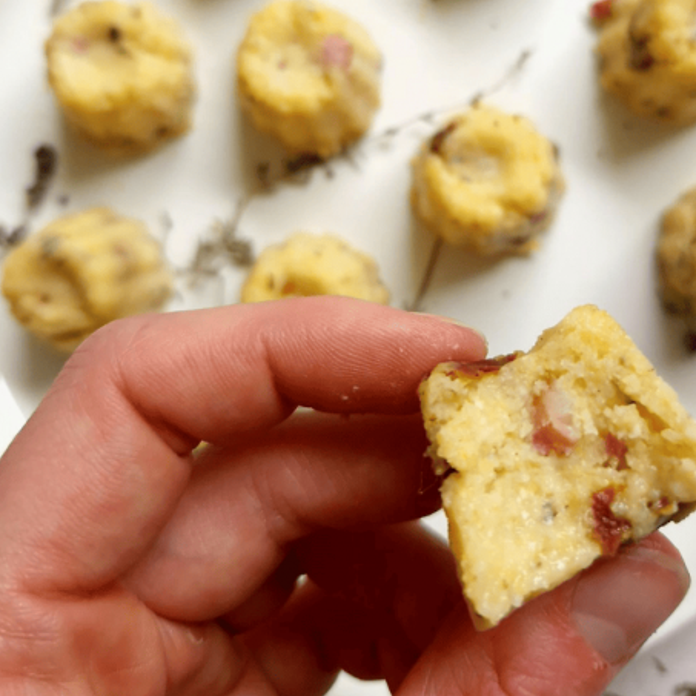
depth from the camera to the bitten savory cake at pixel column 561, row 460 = 18 centimeters
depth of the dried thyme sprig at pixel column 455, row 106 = 28 centimeters
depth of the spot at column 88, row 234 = 26 centimeters
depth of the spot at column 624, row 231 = 27 centimeters
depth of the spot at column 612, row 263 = 27 centimeters
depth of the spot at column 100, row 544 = 19 centimeters
